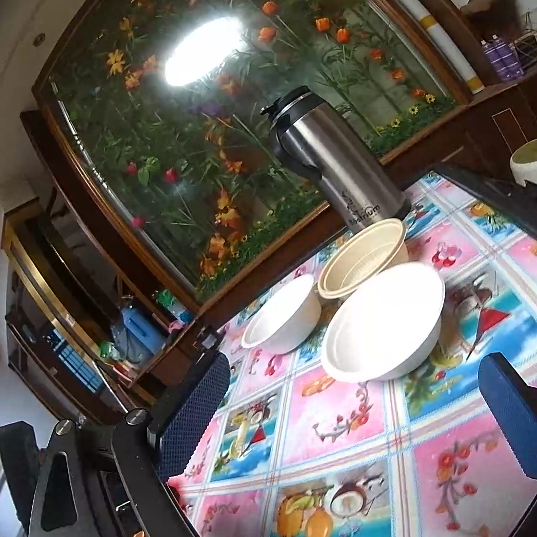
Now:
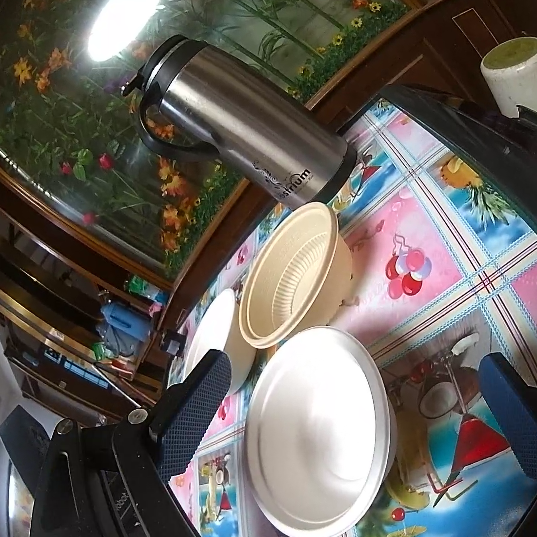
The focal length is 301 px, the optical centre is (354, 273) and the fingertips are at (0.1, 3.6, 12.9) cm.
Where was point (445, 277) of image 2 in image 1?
[469, 255]
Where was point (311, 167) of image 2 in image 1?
[379, 205]
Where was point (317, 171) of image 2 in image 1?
[382, 210]
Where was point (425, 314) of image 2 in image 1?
[457, 272]
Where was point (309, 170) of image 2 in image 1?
[379, 206]
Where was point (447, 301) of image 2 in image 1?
[470, 264]
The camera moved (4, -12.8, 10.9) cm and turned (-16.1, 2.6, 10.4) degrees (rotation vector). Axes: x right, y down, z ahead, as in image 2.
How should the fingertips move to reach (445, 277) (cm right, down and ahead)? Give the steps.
In image 1: (469, 255)
Lens distortion: small
Without the rotation = (469, 255) rotated by (16.1, -2.6, -10.4) degrees = (448, 147)
Disparity in y = 147 - 277 = -130 px
Pixels from centre = 147 - 273 = -126 px
Depth = (focal length × move down - pixels from centre × move ahead) / disparity = (301 × (-12.8) - (-126) × 10.9) / (-130) = (-3852.8 - (-1373.4)) / (-130) = -2479.4 / (-130) = 19.1 cm
Right of the camera ≈ 6.0 cm
Down from the camera ≈ 0.3 cm
From the fingertips = (right, down, depth) - fingertips = (6.0, 0.3, 19.1) - (0.1, 3.6, 12.9) = (5.9, -3.3, 6.2) cm
If I closed now, would that point be between the fingertips? no
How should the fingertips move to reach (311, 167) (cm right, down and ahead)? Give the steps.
In image 1: (379, 205)
Lens distortion: small
Without the rotation = (379, 205) rotated by (16.1, -2.6, -10.4) degrees = (345, 105)
Disparity in y = 105 - 167 = -62 px
Pixels from centre = 105 - 273 = -168 px
Depth = (focal length × move down - pixels from centre × move ahead) / disparity = (301 × (-12.8) - (-168) × 10.9) / (-62) = (-3852.8 - (-1831.2)) / (-62) = -2021.6 / (-62) = 32.6 cm
Right of the camera ≈ -4.9 cm
Down from the camera ≈ -12.1 cm
From the fingertips = (right, down, depth) - fingertips = (-4.9, -12.1, 32.6) - (0.1, 3.6, 12.9) = (-5.0, -15.7, 19.7) cm
If I closed now, would that point be between the fingertips? no
